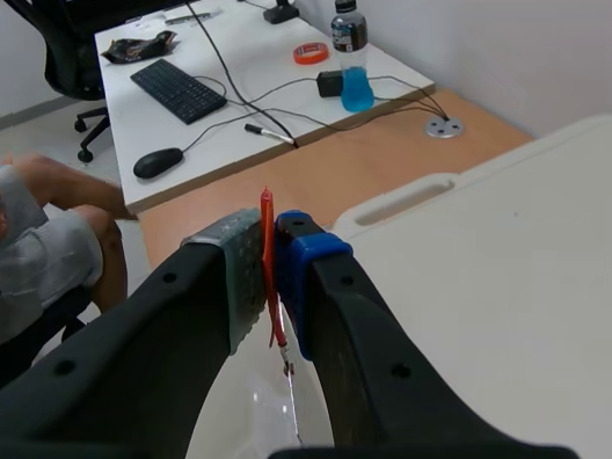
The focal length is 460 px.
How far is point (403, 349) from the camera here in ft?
0.23

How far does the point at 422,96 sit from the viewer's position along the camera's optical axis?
948mm

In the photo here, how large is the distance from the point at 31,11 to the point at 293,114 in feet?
5.81

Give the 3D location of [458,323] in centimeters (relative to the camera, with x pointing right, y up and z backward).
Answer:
(11.1, -6.9, -32.8)

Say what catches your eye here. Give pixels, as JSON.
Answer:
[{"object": "handle", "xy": [266, 206]}]

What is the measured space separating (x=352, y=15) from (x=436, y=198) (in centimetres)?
54.3

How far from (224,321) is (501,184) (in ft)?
1.22

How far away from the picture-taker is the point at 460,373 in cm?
30.3

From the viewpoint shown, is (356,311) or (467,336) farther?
(467,336)

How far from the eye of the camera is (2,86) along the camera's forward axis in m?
2.73

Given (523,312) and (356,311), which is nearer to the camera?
(356,311)

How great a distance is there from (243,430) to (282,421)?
0.03 metres

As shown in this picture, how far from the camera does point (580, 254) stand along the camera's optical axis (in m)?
0.35

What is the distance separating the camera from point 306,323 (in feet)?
0.34

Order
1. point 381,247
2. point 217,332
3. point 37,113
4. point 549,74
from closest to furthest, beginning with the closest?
1. point 217,332
2. point 381,247
3. point 549,74
4. point 37,113

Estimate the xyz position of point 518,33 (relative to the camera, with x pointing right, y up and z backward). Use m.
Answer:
(0.343, 0.317, -0.709)

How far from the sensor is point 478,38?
31.68 inches

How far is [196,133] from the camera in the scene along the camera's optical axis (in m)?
1.00
